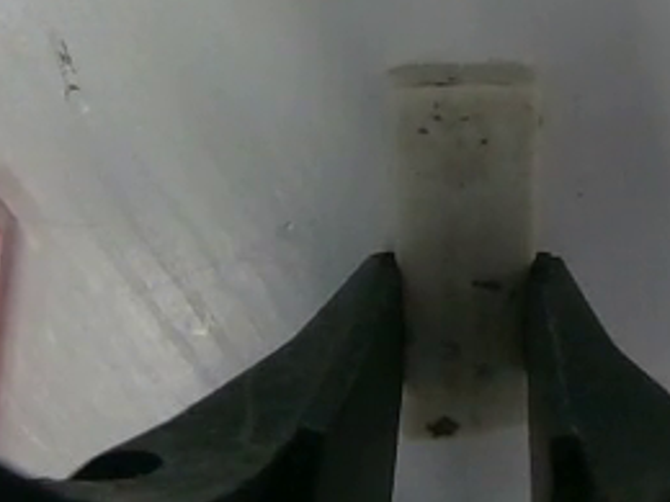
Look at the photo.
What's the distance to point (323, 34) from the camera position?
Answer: ~5.4 in
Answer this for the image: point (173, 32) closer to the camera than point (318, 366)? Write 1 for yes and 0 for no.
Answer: 0
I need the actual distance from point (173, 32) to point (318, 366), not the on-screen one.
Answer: ~2.3 in
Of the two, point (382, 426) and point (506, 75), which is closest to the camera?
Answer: point (382, 426)
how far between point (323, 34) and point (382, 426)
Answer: ~2.2 in
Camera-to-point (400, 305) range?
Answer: ~5.3 in
